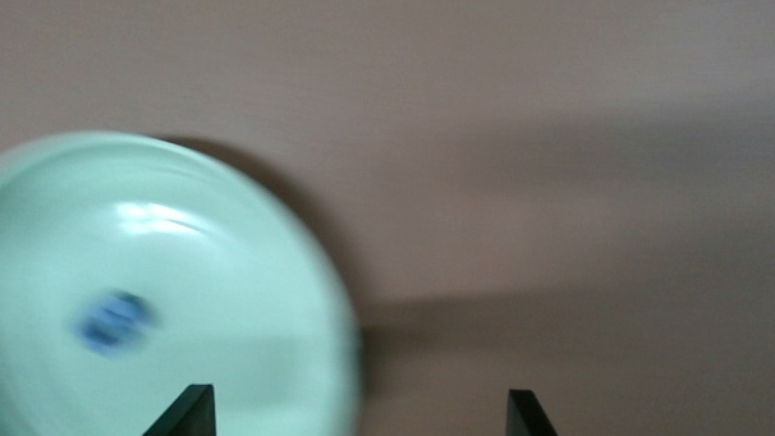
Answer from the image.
forward distance from fingertips along the gripper's axis to the green plate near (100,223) ... 70 mm
EE vertical move in image to aim at the green plate ... Up
the green plate side relative to gripper (left/right) ... Left
